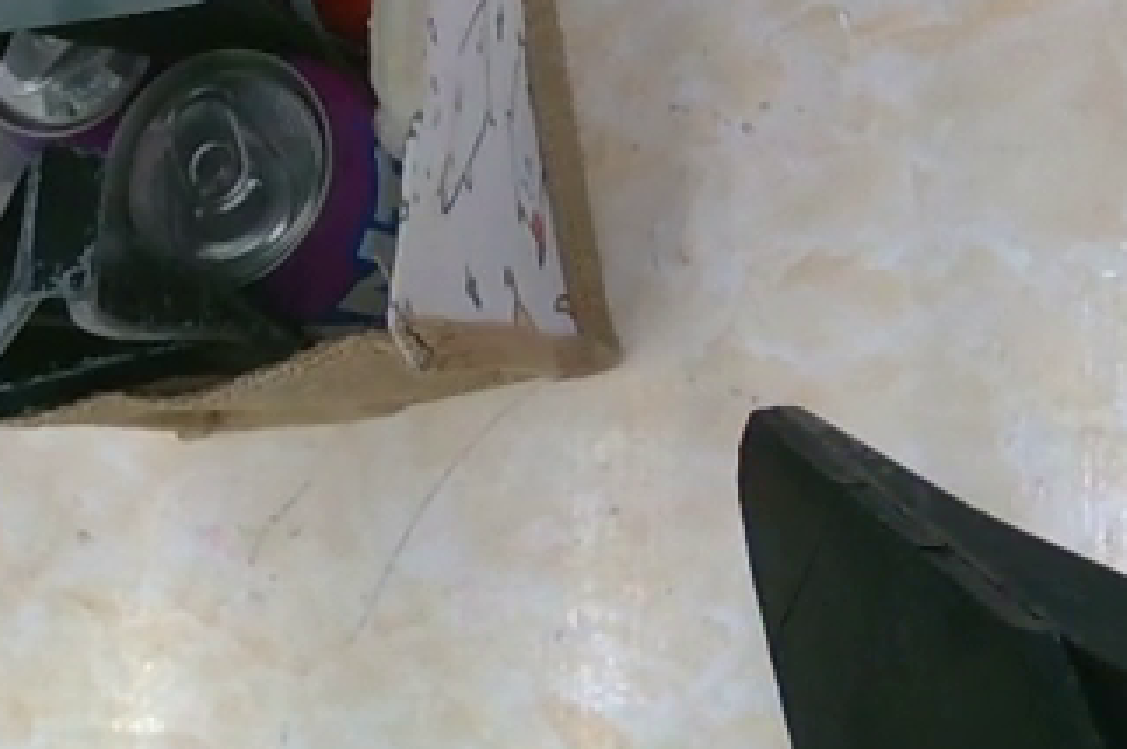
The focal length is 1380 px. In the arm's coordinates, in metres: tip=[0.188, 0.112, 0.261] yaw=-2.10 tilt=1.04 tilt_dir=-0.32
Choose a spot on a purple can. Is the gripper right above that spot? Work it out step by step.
Purple can: at (250, 173)
Spot straight below the gripper: (673, 434)
Offset right in the picture ~ -0.069 m
Offset up in the picture ~ 0.054 m
Picture right, in the arm's axes = (cos(yaw), sin(yaw)) = (cos(-2.10), sin(-2.10)) = (-0.505, -0.863)
Picture up, in the arm's axes = (-sin(yaw), cos(yaw)) = (0.863, -0.505)
Move = offset right * picture right + offset up * picture up = -0.069 * (-0.505, -0.863) + 0.054 * (0.863, -0.505) = (0.081, 0.032) m
Target = tip + move = (0.188, 0.112) + (0.081, 0.032) = (0.269, 0.144) m
Distance to move = sqrt(0.081**2 + 0.032**2) = 0.087 m
Lined up (within 0.02 m)? 0.087 >= 0.02, so no
